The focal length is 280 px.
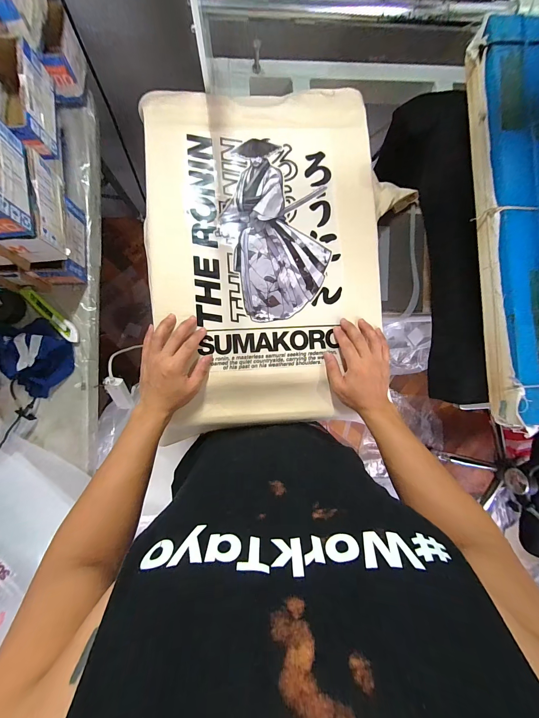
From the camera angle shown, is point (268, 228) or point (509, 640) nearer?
point (509, 640)

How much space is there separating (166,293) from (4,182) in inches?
9.94

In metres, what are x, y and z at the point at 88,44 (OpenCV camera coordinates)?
(-0.378, -0.659, 0.583)

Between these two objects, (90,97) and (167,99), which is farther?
(90,97)

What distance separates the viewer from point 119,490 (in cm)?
36.0

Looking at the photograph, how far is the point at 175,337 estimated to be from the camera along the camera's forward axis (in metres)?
0.449

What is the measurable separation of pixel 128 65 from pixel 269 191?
50.1 centimetres

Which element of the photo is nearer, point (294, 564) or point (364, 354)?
point (294, 564)

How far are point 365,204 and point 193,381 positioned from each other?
444 millimetres

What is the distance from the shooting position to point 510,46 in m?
0.412

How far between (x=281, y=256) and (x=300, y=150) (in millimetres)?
200

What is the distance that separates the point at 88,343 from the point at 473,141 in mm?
803

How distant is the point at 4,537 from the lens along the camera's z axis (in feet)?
1.746

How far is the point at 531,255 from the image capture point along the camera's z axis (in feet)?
1.305

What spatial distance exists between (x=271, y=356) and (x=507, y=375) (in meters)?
0.353

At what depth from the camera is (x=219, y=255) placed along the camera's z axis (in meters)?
0.489

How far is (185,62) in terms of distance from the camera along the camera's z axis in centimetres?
65.8

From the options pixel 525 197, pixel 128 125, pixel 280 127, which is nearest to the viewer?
pixel 525 197

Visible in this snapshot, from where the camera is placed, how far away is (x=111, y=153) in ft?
2.785

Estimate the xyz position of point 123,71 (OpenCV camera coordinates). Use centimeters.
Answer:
(-33.3, -65.6, 63.6)

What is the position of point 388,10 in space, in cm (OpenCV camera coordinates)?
(20.6, -60.6, 48.4)

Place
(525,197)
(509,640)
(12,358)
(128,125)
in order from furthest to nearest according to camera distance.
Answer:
1. (128,125)
2. (12,358)
3. (525,197)
4. (509,640)

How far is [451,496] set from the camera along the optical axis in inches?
14.05
